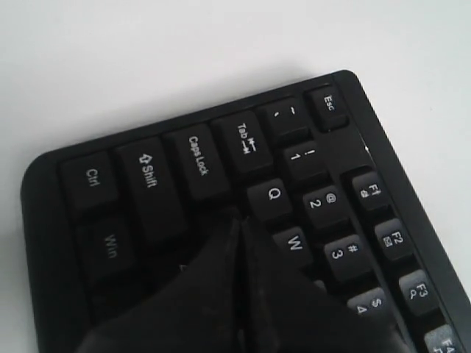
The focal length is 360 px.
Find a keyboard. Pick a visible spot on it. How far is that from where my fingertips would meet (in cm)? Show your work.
Where the fingertips would meet: at (239, 264), depth ≈ 12.0 cm
Keyboard: at (298, 154), depth ≈ 13.8 cm
Ahead = object depth - fingertip depth = 13.8 - 12.0 = 1.8 cm
Right of the fingertips ≈ 2.3 cm
Down from the fingertips ≈ -3.7 cm
Distance = √(ahead² + right² + down²) = √(1.8² + 2.3² + (-3.7)²) = 4.7 cm
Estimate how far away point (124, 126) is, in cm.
15.1
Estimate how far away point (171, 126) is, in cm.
13.9
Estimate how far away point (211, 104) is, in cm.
16.1
